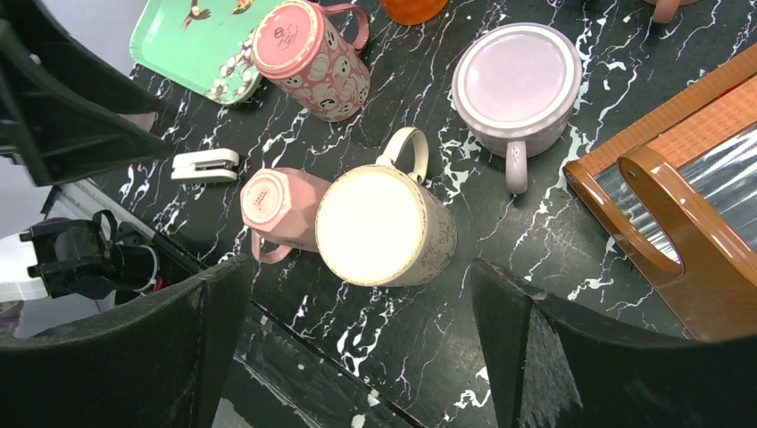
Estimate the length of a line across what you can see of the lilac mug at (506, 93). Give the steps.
Real span ≈ 10.7 cm
Endpoints: (457, 63), (563, 129)
Span in the image = √((563 − 457)² + (129 − 63)²) = 125 px
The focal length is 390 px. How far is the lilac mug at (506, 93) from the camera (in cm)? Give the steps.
Distance from the camera = focal length × real span ÷ span in the image = 390 × 10.7 ÷ 125 = 33.4 cm
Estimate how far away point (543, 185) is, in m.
0.374
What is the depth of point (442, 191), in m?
0.413
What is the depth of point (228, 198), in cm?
52.9
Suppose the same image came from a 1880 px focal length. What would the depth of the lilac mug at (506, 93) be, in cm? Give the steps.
Distance from the camera = focal length × real span ÷ span in the image = 1880 × 10.7 ÷ 125 = 160.9 cm
